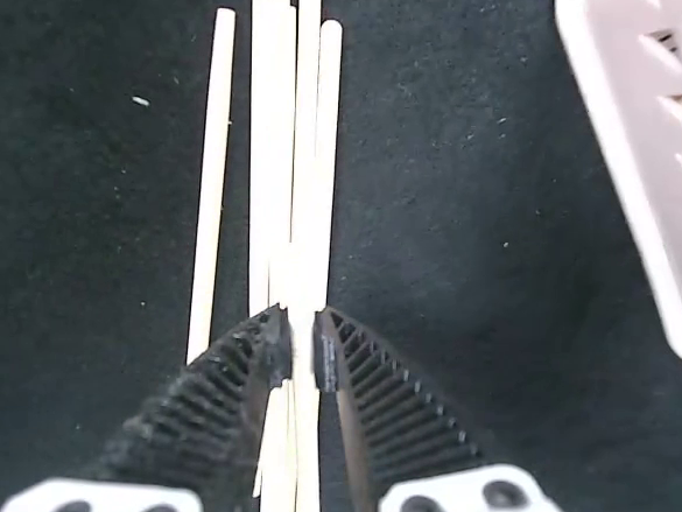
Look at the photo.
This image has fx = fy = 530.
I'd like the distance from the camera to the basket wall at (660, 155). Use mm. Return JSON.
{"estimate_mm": 139}
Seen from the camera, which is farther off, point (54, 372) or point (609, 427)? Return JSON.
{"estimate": "point (609, 427)"}
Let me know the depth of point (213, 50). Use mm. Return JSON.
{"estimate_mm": 140}
